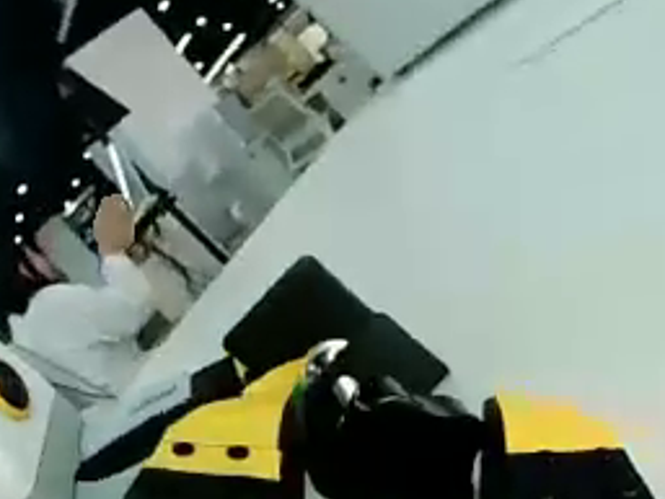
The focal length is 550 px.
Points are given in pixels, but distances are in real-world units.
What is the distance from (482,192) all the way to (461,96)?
20.2 cm

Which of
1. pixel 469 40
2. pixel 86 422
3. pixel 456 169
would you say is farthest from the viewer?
pixel 469 40

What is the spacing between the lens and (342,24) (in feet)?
2.530

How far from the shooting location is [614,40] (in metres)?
0.263

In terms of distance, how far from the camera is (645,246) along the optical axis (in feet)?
0.458

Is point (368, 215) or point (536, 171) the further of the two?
point (368, 215)

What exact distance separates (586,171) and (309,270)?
11.3 cm

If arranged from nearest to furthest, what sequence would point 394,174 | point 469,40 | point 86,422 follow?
point 86,422, point 394,174, point 469,40

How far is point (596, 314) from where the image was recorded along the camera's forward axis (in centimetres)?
13.9

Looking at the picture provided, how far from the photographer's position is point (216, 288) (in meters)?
0.635

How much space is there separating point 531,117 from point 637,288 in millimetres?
174

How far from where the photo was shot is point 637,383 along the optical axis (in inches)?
4.34

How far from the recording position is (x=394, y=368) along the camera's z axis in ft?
0.500

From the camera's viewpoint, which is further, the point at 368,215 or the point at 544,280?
the point at 368,215

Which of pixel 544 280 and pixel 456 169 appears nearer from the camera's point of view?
pixel 544 280

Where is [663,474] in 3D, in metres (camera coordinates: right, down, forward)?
(0.062, 0.049, 0.088)

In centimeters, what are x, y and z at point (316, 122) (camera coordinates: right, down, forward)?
(-9.2, -71.6, 304.6)

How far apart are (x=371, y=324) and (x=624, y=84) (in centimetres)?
16.8

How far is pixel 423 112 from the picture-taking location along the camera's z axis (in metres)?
0.504

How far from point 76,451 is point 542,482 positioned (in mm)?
191

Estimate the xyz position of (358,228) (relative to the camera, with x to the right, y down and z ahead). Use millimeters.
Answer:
(18, -14, 383)

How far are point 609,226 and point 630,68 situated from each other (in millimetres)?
114

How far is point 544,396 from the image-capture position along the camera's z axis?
5.24 inches
